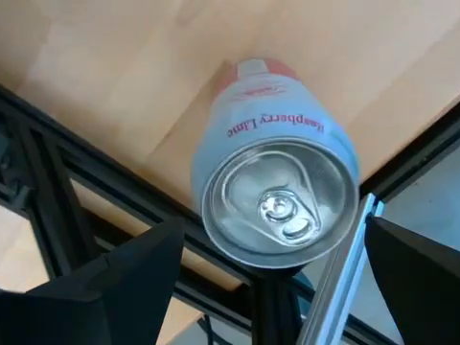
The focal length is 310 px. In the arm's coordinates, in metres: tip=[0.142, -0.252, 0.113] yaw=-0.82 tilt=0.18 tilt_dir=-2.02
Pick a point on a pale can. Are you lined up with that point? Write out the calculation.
Pale can: pixel (274, 172)
Where the gripper would land: (268, 212)
Gap right in the image: about 0.003 m
Gap up in the image: about 0.015 m
Image right, in the arm's axes = (cos(yaw), sin(yaw)) = (cos(-0.82), sin(-0.82)) = (0.682, -0.731)
Image up, in the arm's axes = (-sin(yaw), cos(yaw)) = (0.731, 0.682)
Move = gap right * image right + gap up * image up = 0.003 * (0.682, -0.731) + 0.015 * (0.731, 0.682) = (0.013, 0.008) m
Goal = tip + move = (0.142, -0.252) + (0.013, 0.008) = (0.155, -0.244) m
Length of the move = sqrt(0.013^2 + 0.008^2) = 0.015 m
Lined up (within 0.02 m)? 0.015 < 0.02, so yes
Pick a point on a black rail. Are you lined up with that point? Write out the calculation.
Black rail: pixel (49, 192)
Where the gripper would land: (268, 212)
Gap right in the image: about -0.119 m
Gap up in the image: about -0.025 m (measured parallel to the ground, though from here the point appears above the landing spot)
Image right, in the arm's axes = (cos(yaw), sin(yaw)) = (cos(-0.82), sin(-0.82)) = (0.682, -0.731)
Image up, in the arm's axes = (-sin(yaw), cos(yaw)) = (0.731, 0.682)
Move = gap right * image right + gap up * image up = -0.119 * (0.682, -0.731) + (-0.025) * (0.731, 0.682) = (-0.099, 0.070) m
Goal = tip + move = (0.142, -0.252) + (-0.099, 0.070) = (0.043, -0.182) m
Length of the move = sqrt((-0.099)^2 + 0.070^2) = 0.121 m
Lined up (within 0.02 m)? 0.121 >= 0.02, so no
